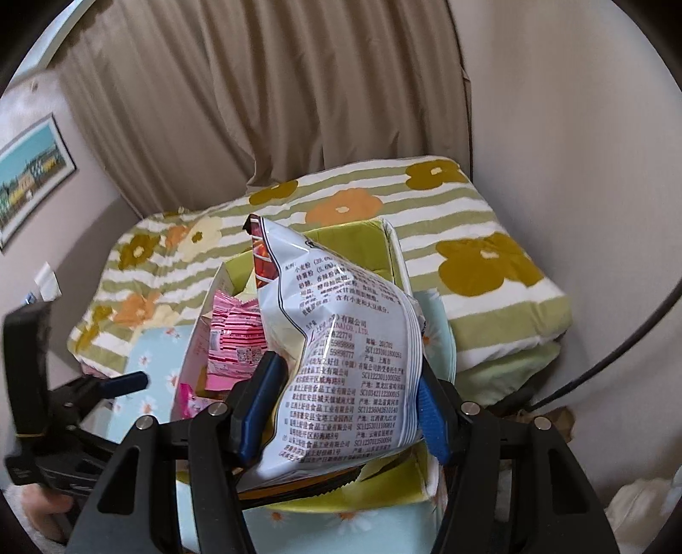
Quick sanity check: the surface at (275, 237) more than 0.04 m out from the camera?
Yes.

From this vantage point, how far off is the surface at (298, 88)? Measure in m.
0.966

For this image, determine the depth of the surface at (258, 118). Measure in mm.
1022

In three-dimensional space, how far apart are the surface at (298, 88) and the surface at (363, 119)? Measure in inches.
14.1

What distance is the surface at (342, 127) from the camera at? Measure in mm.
1109

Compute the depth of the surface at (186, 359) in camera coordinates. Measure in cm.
25.3

